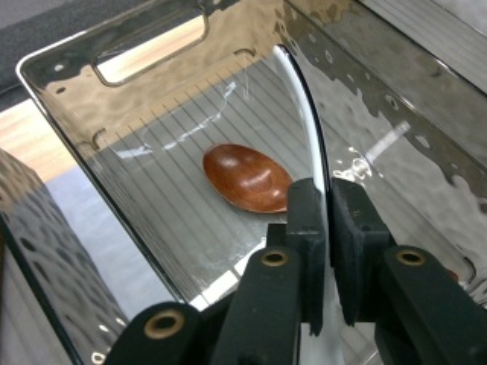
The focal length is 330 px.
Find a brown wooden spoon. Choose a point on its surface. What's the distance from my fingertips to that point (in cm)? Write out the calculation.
Where the fingertips would meet: at (325, 201), depth ≈ 11.2 cm
Brown wooden spoon: at (247, 177), depth ≈ 21.5 cm
Forward = object depth - fingertip depth = 21.5 - 11.2 = 10.3 cm
Right of the fingertips ≈ -4.1 cm
Down from the fingertips ≈ -1.0 cm
Distance = sqrt(forward^2 + right^2 + down^2) = sqrt(10.3^2 + (-4.1)^2 + (-1.0)^2) = 11.1 cm
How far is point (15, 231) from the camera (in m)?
0.14
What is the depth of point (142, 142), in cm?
24.4
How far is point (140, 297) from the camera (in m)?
0.20
